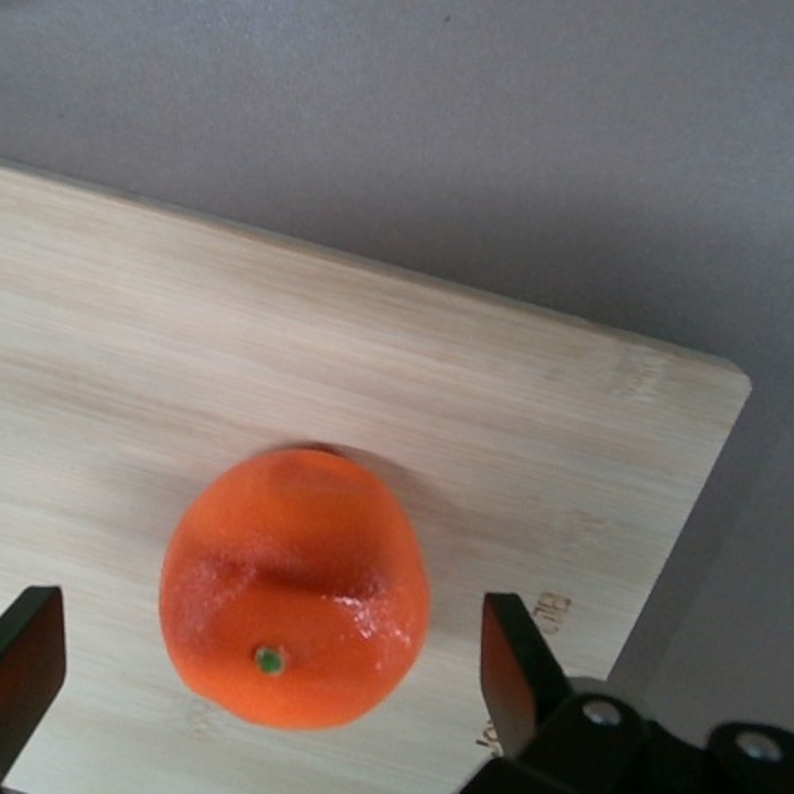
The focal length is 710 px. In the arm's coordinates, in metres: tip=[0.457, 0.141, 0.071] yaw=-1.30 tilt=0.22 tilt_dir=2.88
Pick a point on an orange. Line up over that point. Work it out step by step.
Orange: at (295, 588)
Going straight down, the gripper lands at: (281, 601)
Gap right in the picture ~ 0.004 m
Gap up in the picture ~ 0.003 m
Picture right, in the arm's axes = (cos(yaw), sin(yaw)) = (cos(-1.30), sin(-1.30)) = (0.267, -0.964)
Picture up, in the arm's axes = (-sin(yaw), cos(yaw)) = (0.964, 0.267)
Move = gap right * picture right + gap up * picture up = 0.004 * (0.267, -0.964) + 0.003 * (0.964, 0.267) = (0.004, -0.003) m
Goal = tip + move = (0.457, 0.141) + (0.004, -0.003) = (0.461, 0.138) m
Length of the move = sqrt(0.004**2 + (-0.003)**2) = 0.005 m
Already lined up (within 0.02 m)? 0.005 < 0.02, so yes
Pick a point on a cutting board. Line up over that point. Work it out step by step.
Cutting board: at (185, 429)
Going straight down, the gripper lands at: (281, 601)
Gap right in the picture ~ -0.038 m
Gap up in the picture ~ 0.025 m
Picture right, in the arm's axes = (cos(yaw), sin(yaw)) = (cos(-1.30), sin(-1.30)) = (0.267, -0.964)
Picture up, in the arm's axes = (-sin(yaw), cos(yaw)) = (0.964, 0.267)
Move = gap right * picture right + gap up * picture up = -0.038 * (0.267, -0.964) + 0.025 * (0.964, 0.267) = (0.014, 0.043) m
Goal = tip + move = (0.457, 0.141) + (0.014, 0.043) = (0.471, 0.184) m
Length of the move = sqrt(0.014**2 + 0.043**2) = 0.045 m
Already lined up (within 0.02 m)? 0.045 >= 0.02, so no
